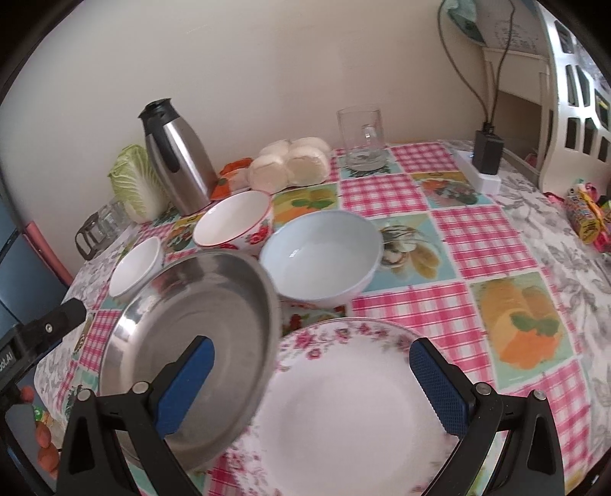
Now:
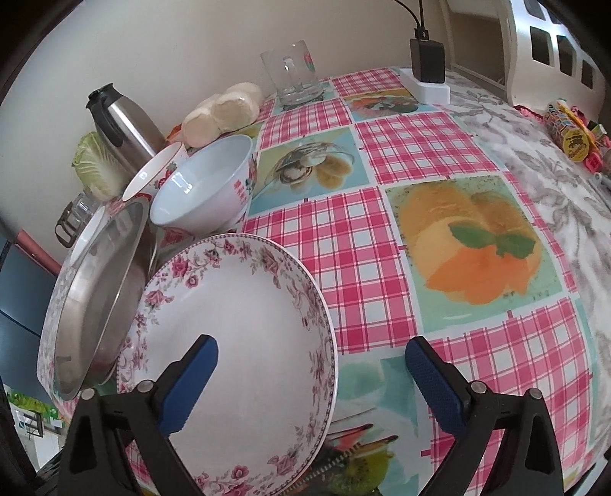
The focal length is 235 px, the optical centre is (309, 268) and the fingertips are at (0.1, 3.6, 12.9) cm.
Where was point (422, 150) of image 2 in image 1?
[488, 247]
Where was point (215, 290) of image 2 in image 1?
[339, 363]
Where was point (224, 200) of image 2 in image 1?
[359, 284]
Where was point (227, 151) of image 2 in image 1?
[336, 226]
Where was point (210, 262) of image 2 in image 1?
[338, 338]
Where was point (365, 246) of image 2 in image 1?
[462, 332]
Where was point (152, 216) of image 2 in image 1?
[272, 285]
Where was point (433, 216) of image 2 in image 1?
[501, 309]
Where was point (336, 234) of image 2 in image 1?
[441, 320]
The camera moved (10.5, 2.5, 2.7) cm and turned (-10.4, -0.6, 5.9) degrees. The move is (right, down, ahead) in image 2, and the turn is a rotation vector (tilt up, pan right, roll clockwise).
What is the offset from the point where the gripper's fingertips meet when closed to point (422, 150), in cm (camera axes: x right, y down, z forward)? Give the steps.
Same point in image 1: (488, 247)
Lens distortion: too large to triangulate
Depth by eye ~ 18.5 cm
Right of the camera ~ 10.8 cm
Down from the camera ~ -11.4 cm
Offset = (right, down, depth) - fingertips = (10.8, -11.4, 18.5) - (0.1, 3.6, 12.9) = (10.7, -15.0, 5.6) cm
Between the fingers? no
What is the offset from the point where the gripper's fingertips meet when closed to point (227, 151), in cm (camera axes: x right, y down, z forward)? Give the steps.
Same point in image 1: (336, 226)
Lens distortion: too large to triangulate
Depth by eye ~ 20.3 cm
Right of the camera ~ -8.2 cm
Down from the camera ~ -11.7 cm
Offset = (right, down, depth) - fingertips = (-8.2, -11.7, 20.3) - (0.1, 3.6, 12.9) = (-8.3, -15.3, 7.4) cm
Between the fingers? no
